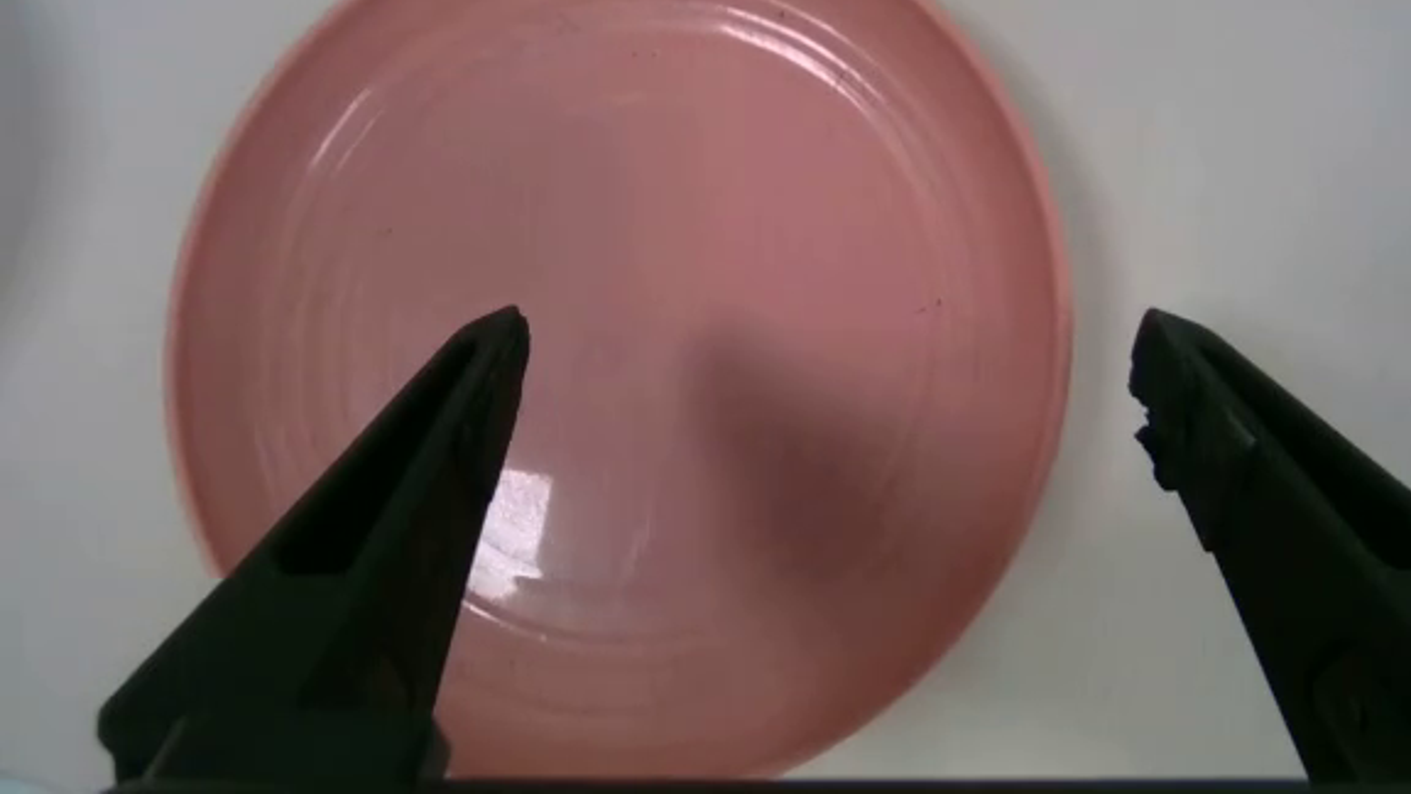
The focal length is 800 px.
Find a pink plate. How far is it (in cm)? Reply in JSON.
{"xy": [623, 332], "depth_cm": 17.0}
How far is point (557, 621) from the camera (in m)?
0.16
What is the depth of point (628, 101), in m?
0.17
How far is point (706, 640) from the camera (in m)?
0.16
